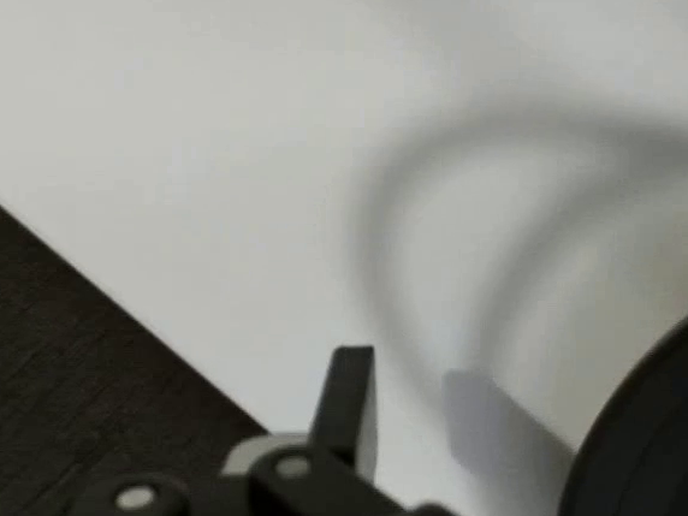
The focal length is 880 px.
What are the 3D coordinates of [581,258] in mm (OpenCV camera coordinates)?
(48, 0, 175)

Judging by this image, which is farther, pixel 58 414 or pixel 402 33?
pixel 58 414

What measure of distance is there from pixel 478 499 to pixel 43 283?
54.0cm

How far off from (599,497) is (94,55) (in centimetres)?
13.0

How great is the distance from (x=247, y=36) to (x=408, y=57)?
30 mm

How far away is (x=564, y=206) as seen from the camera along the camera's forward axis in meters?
0.17

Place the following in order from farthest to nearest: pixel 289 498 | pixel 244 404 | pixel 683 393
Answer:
pixel 244 404
pixel 683 393
pixel 289 498

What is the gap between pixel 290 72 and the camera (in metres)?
0.17

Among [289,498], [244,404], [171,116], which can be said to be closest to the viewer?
[289,498]

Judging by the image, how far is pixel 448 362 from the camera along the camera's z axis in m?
0.19

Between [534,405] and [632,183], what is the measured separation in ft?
0.18

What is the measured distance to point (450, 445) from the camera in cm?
20.1

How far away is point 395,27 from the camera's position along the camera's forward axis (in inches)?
6.38

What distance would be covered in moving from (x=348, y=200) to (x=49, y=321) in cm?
53.9

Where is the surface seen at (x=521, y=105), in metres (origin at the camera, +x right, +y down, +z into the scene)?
(0.033, -0.029, 0.164)

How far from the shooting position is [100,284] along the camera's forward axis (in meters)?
0.20

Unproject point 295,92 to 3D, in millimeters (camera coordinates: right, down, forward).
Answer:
(-9, -32, 171)

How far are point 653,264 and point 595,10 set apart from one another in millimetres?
52

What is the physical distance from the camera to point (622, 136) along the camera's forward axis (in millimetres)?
163

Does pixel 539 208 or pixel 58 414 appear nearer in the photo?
pixel 539 208

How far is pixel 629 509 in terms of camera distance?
0.17 m

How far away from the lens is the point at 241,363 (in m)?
0.20
